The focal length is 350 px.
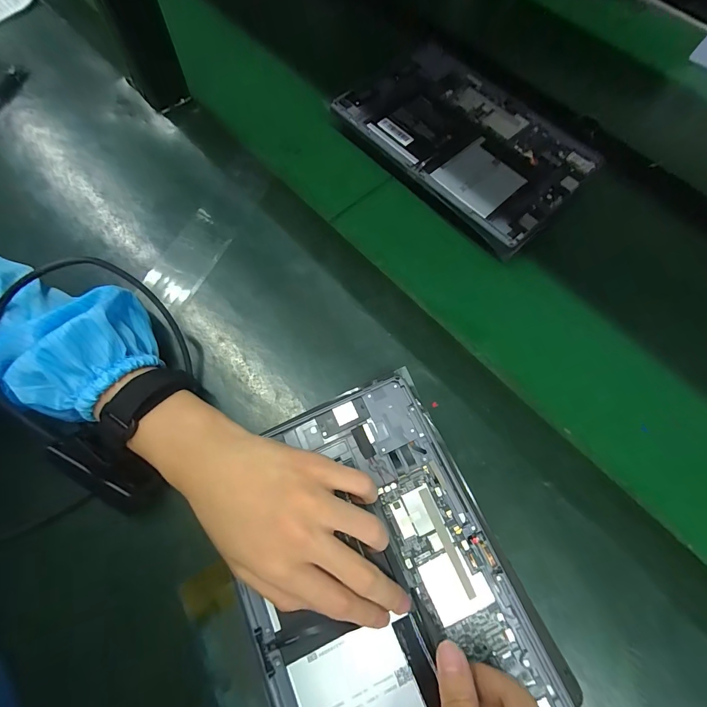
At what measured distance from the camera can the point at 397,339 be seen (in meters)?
0.314

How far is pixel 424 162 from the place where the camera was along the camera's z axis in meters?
0.369

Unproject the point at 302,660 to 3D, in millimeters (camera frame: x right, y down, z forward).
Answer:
(-32, 196, 226)

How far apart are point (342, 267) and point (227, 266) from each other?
110mm

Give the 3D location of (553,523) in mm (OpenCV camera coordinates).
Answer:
(147, 125, 261)

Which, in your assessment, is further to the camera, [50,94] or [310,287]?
[50,94]

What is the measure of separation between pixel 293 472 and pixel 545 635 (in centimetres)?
20.4

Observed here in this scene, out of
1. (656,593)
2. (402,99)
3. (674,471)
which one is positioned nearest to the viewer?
(656,593)

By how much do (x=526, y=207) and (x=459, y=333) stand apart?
0.151 metres

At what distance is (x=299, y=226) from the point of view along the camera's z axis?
35.7 centimetres

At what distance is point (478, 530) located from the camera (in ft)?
0.814

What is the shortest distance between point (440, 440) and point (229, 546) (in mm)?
163

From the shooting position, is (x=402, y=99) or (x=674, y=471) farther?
(x=402, y=99)

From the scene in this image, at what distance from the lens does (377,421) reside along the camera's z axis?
27.4 cm

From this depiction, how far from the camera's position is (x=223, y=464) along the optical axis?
0.738ft

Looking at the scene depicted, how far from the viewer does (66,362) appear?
0.231 meters

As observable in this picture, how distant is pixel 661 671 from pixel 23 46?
94.7 cm

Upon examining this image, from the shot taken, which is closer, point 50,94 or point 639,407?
point 639,407

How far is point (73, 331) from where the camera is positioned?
0.235 meters

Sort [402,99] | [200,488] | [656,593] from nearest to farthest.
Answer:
[200,488], [656,593], [402,99]

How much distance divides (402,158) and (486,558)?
1.215 ft

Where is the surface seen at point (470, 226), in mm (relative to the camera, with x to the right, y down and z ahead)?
(118, -128, 358)

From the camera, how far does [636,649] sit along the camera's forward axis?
0.240 metres
